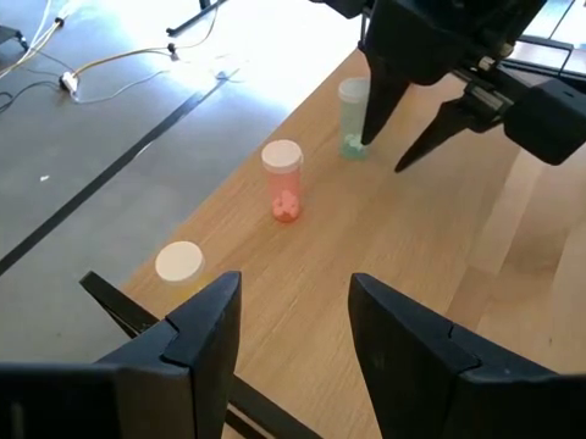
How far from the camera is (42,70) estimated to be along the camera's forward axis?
266.4 centimetres

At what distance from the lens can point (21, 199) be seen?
1825 mm

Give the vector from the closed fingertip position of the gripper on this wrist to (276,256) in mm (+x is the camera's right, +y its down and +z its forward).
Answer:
(-14, 8, 184)

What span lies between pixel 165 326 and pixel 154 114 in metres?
2.360

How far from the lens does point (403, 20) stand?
0.695ft

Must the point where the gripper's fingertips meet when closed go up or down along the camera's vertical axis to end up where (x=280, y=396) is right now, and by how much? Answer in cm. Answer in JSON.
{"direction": "down", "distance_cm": 8.3}

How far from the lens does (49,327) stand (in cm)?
134.1

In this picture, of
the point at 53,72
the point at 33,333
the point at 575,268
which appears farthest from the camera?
the point at 53,72

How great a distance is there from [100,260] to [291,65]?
1.619 meters

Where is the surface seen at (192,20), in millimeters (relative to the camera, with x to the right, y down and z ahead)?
(-752, -1482, 2879)

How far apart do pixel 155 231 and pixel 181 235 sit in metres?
1.384

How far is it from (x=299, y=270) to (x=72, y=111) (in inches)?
99.25

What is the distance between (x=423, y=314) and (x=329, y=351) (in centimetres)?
17.5

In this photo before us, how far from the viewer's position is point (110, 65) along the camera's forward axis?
2.624 m

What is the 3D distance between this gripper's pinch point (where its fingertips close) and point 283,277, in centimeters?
17.4

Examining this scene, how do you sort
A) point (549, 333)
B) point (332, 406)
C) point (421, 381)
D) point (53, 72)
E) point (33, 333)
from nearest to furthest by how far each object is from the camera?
1. point (421, 381)
2. point (332, 406)
3. point (549, 333)
4. point (33, 333)
5. point (53, 72)

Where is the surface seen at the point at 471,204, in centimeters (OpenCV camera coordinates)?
(13.4, -1.1, 31.0)

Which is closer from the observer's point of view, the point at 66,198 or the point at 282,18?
the point at 66,198

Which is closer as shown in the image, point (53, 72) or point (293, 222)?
point (293, 222)

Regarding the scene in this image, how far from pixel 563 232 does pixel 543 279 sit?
0.075 m

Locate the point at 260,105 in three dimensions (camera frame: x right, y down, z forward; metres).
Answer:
(-0.183, -0.626, 2.169)

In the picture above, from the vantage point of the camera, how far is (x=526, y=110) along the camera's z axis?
0.232 metres

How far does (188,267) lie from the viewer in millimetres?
214

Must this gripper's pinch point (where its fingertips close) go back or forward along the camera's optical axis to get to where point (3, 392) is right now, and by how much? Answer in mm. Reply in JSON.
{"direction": "back", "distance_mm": 77}

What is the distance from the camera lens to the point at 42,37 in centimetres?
298.3

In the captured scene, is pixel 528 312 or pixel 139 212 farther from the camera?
pixel 139 212

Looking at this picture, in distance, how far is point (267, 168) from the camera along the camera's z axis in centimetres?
27.8
